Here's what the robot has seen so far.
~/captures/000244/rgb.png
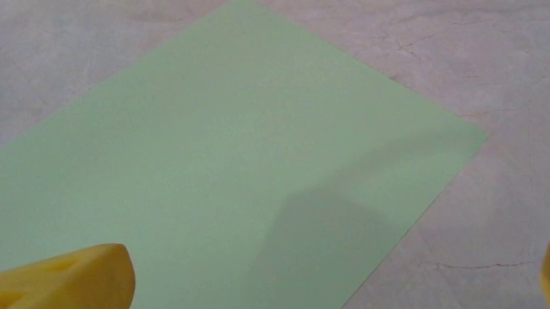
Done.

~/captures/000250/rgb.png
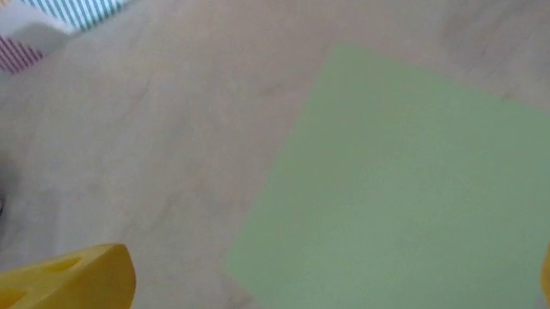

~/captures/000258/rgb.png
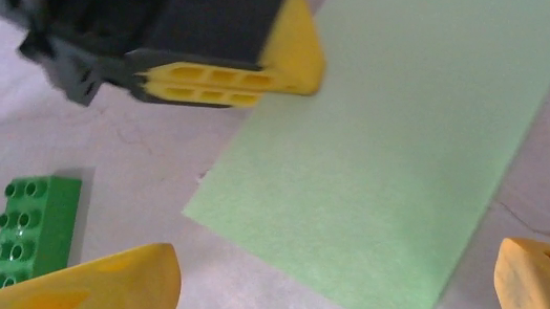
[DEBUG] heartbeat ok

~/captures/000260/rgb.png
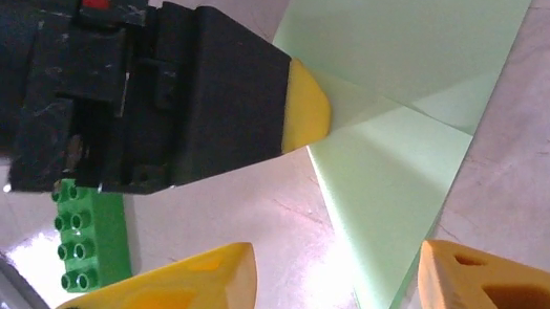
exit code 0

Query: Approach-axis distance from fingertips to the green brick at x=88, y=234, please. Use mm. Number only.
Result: 100
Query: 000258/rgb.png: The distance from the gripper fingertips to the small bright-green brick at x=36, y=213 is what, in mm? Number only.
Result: 202
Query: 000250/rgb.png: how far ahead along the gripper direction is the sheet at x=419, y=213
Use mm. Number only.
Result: 129
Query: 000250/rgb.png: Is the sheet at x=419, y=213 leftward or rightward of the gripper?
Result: right
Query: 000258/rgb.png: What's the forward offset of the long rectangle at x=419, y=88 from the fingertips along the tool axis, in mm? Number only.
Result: 97
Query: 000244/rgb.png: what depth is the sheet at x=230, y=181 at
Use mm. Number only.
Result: 193
